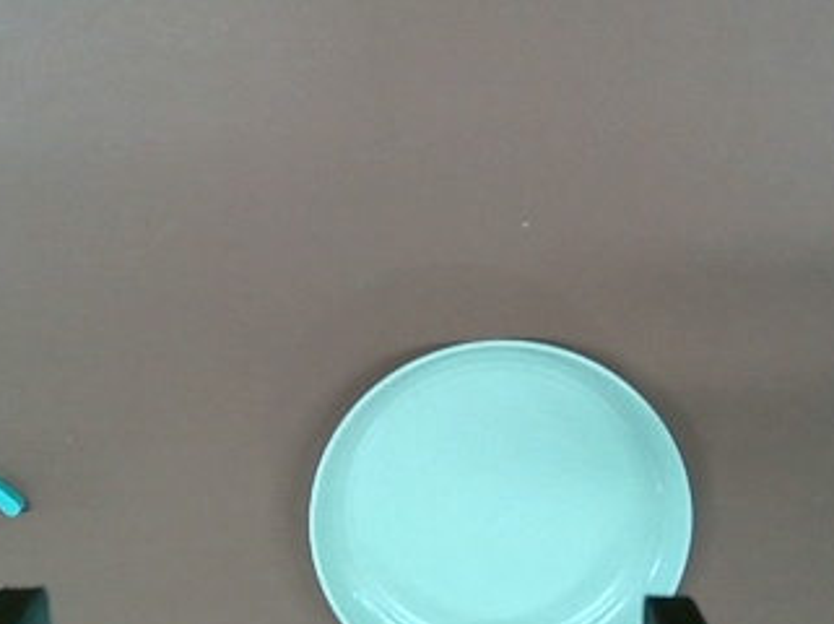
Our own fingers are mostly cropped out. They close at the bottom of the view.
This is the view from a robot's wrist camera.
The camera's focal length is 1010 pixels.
**Question:** if the hand moves 19 in straight ahead, does it still fall short of the green plate at (500, 495)
(yes/no)
**Answer:** No.

**Question:** For alignment with the green plate at (500, 495), would you move the gripper left or right?
**Answer:** Right.

